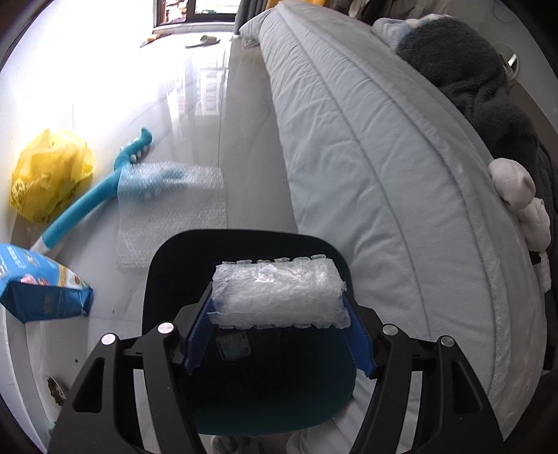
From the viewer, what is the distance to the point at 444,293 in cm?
11.9

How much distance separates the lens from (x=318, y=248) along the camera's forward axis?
0.241 meters

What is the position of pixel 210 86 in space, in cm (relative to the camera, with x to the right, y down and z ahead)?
(-29.2, -63.2, 75.2)

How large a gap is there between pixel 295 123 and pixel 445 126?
0.239 m

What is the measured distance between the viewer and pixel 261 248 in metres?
0.234

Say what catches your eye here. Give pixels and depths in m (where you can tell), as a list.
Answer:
- dark bin (243, 392)
- blue long-handled toy (87, 203)
- pale bed (384, 174): 0.177 m
- flat bubble-wrap sheet (170, 209): 0.505 m
- blue snack packet (39, 282)
- yellow plastic bag (49, 174)

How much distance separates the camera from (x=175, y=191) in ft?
1.678

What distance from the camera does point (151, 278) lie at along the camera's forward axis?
185mm

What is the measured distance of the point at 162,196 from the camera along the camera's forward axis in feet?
1.641

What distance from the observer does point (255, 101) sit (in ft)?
2.486

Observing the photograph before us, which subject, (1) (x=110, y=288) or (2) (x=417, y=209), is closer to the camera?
(2) (x=417, y=209)

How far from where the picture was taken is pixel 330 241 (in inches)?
10.13

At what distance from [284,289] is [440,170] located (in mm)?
157

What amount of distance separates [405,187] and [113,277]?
1.921 ft

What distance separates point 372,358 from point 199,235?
19.5 cm

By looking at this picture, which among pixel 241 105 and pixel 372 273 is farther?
pixel 241 105

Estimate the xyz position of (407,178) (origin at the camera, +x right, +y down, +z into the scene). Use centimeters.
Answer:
(11.3, -4.5, 15.6)

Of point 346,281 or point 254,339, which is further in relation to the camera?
point 254,339
